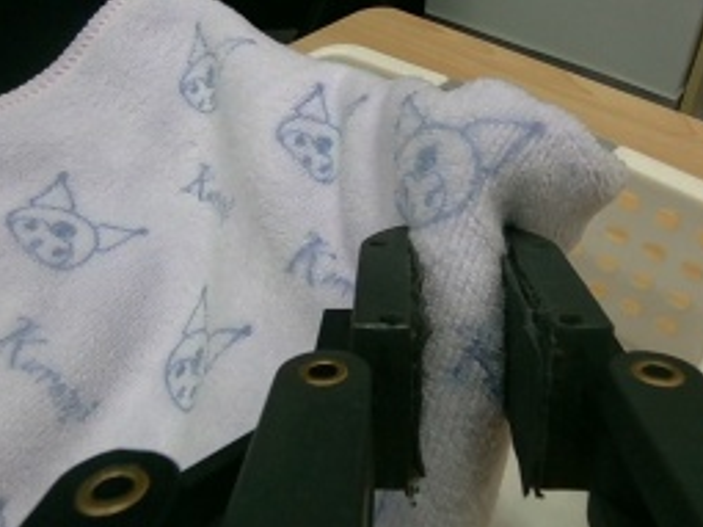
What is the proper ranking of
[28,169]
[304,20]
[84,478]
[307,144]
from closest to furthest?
[84,478] → [307,144] → [28,169] → [304,20]

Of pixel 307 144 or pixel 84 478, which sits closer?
pixel 84 478

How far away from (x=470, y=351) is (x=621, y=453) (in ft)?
0.086

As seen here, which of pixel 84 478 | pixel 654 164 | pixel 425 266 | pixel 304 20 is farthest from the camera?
pixel 304 20

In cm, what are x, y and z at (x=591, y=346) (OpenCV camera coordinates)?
(3.0, 1.0, 7.2)

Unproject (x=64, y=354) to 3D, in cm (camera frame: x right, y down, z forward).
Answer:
(-5.8, 1.9, 12.8)

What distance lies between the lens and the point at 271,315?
11.5cm

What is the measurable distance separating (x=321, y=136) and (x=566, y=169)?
5.7 cm

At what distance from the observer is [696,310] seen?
20.8cm

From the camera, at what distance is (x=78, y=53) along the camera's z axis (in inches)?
6.58

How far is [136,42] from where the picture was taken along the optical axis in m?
0.168

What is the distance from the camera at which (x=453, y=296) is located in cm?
8.8

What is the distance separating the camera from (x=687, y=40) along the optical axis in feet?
3.770

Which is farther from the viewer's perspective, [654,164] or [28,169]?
[654,164]

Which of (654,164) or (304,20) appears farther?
(304,20)

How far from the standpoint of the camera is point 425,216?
0.091m

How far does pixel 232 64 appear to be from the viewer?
0.504 ft

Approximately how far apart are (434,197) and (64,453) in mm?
88

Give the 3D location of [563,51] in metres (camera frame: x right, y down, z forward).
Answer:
(0.491, -0.490, 1.327)

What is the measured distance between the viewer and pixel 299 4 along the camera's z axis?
1.081 meters

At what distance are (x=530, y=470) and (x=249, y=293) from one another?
0.066 meters

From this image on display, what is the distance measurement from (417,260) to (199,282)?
62 mm
